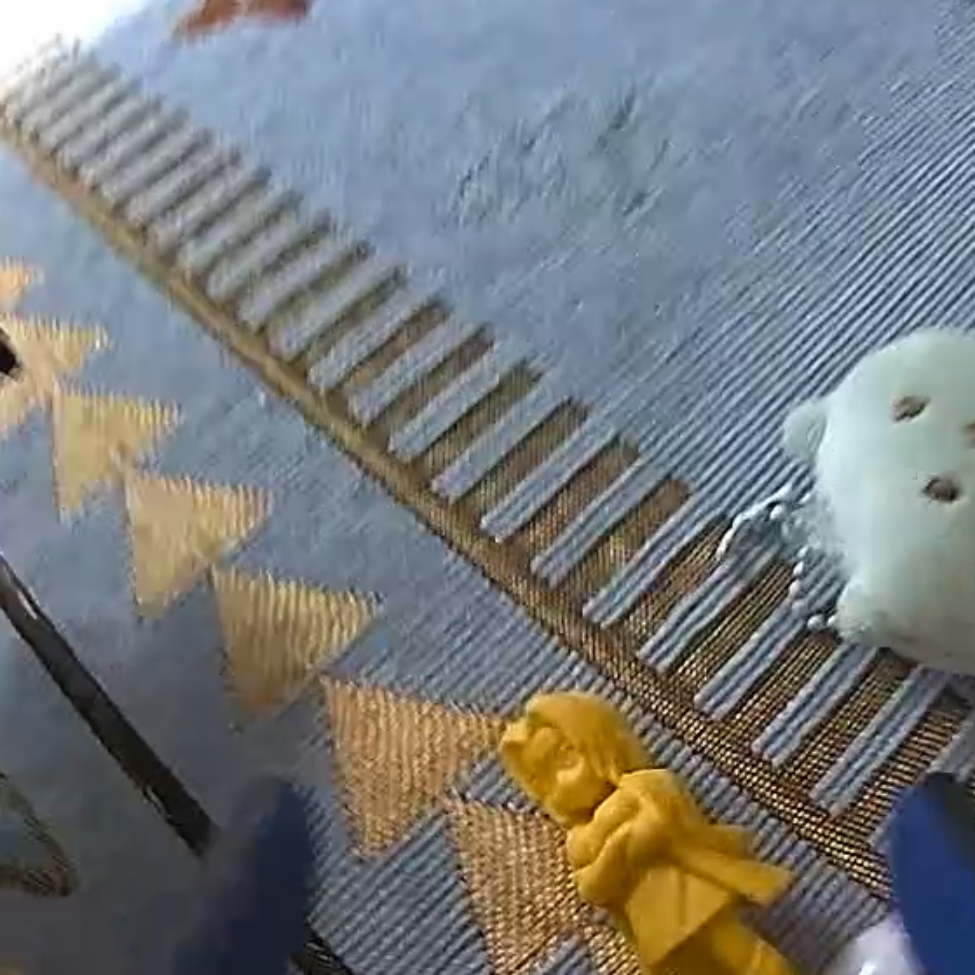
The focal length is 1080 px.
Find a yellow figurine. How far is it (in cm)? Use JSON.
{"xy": [674, 874], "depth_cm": 12.6}
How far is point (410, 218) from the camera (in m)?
0.19
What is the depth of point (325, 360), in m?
0.18
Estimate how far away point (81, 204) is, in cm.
20.1
